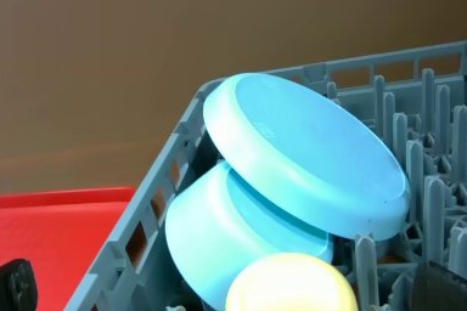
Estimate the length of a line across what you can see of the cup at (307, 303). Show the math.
Actual size ≈ 5.6 cm
Edge pixels: (226, 303), (356, 303)
Size in pixels = 356 - 226 = 130 px
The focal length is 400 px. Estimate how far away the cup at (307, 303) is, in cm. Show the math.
Depth = focal length * actual size / size in pixels = 400 * 5.6 / 130 = 17.2 cm
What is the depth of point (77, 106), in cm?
66.3
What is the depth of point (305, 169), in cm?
25.1
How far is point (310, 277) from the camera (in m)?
0.179
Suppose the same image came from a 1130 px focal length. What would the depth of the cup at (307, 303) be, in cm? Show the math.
Depth = focal length * actual size / size in pixels = 1130 * 5.6 / 130 = 48.7 cm
